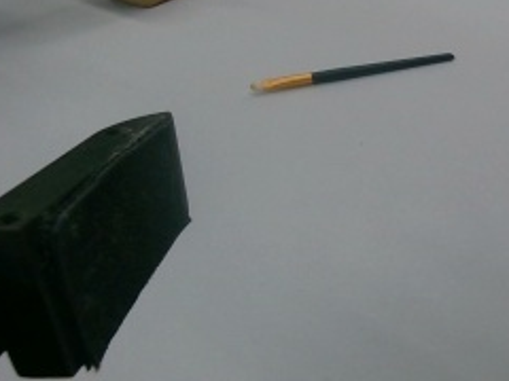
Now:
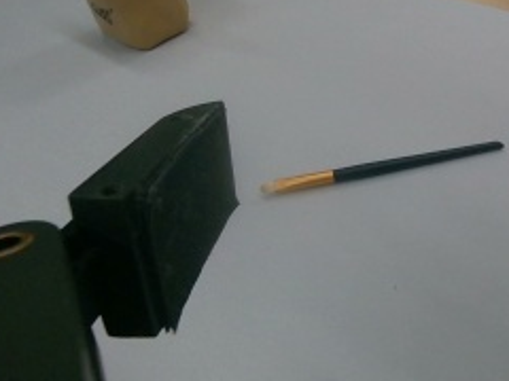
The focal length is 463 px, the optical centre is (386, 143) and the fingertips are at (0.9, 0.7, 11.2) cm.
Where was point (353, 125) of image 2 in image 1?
[330, 49]
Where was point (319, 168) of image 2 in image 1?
[300, 73]
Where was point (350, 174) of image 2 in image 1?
[327, 77]
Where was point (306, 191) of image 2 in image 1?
[288, 90]
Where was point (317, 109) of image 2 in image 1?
[299, 40]
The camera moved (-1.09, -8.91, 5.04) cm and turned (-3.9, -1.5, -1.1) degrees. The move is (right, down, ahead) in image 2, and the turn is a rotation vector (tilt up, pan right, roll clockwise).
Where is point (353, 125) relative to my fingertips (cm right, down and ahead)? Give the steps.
Match in image 1: (330, 49)
Lens distortion: small
Without the rotation = (330, 49) rotated by (3.9, 1.5, 1.1) degrees = (344, 15)
Parallax in y = 15 − 125 = -110 px
Pixels from centre = 15 − 143 = -128 px
Depth = (focal length × move down − pixels from centre × move ahead) ÷ parallax = (463 × (-8.91) − (-128) × 5.04) ÷ (-110) = (-4125.33 − (-645.12)) ÷ (-110) = -3480.21 ÷ (-110) = 31.6 cm
Right of the camera = (x − centre x) × depth ÷ focal length = (353 − 386) × 31.6 ÷ 463 = -2.3 cm
Down from the camera = (y − centre y) × depth ÷ focal length = (125 − 143) × 31.6 ÷ 463 = -1.2 cm
From the fingertips = (right, down, depth) − fingertips = (-2.3, -1.2, 31.6) − (0.9, 0.7, 11.2) = (-3.2, -1.9, 20.4) cm
Between the fingers? no
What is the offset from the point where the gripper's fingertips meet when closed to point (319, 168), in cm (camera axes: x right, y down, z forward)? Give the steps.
Match in image 1: (300, 73)
Lens distortion: small
Without the rotation = (300, 73) rotated by (3.9, 1.5, 1.1) degrees = (313, 39)
Parallax in y = 39 − 168 = -129 px
Pixels from centre = 39 − 143 = -104 px
Depth = (focal length × move down − pixels from centre × move ahead) ÷ parallax = (463 × (-8.91) − (-104) × 5.04) ÷ (-129) = (-4125.33 − (-524.16)) ÷ (-129) = -3601.17 ÷ (-129) = 27.9 cm
Right of the camera = (x − centre x) × depth ÷ focal length = (319 − 386) × 27.9 ÷ 463 = -4.0 cm
Down from the camera = (y − centre y) × depth ÷ focal length = (168 − 143) × 27.9 ÷ 463 = 1.5 cm
From the fingertips = (right, down, depth) − fingertips = (-4.0, 1.5, 27.9) − (0.9, 0.7, 11.2) = (-4.9, 0.8, 16.7) cm
Between the fingers? no
